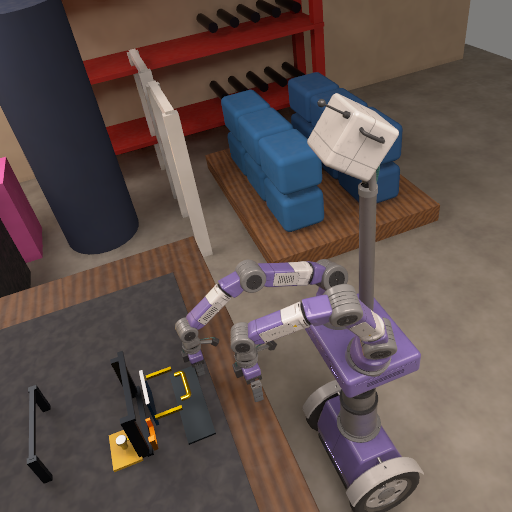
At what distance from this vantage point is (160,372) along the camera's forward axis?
1788mm

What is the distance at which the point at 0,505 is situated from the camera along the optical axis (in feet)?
5.273

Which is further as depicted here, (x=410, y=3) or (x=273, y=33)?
(x=410, y=3)

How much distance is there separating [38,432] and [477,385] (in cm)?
222.9

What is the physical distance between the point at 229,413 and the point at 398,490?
101.4cm

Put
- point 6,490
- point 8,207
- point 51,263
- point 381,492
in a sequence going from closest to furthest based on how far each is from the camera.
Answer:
point 6,490 < point 381,492 < point 8,207 < point 51,263

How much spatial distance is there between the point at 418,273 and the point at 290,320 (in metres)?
2.375

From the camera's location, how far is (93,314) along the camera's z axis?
225.9cm

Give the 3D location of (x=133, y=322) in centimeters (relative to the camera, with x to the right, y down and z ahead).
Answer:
(-54.9, 29.8, 218.4)

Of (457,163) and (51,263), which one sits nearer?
(51,263)

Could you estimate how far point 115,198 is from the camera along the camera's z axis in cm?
395.1

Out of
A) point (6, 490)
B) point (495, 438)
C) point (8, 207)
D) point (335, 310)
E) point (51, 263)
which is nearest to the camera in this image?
point (335, 310)

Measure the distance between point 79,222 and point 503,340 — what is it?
3.159 meters

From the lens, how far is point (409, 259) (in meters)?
3.573

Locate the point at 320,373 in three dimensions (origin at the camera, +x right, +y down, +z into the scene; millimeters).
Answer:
(385, 701, 2907)

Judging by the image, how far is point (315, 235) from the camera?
3697mm

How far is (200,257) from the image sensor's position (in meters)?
2.510

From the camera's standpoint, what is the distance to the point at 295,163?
11.113ft

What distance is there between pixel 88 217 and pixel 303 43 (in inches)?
121.77

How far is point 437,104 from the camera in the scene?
5.485 meters

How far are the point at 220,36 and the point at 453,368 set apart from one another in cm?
377.9

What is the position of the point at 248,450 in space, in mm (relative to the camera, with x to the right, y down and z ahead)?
(-26, 662, 1659)

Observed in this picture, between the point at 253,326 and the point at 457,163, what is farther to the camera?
the point at 457,163
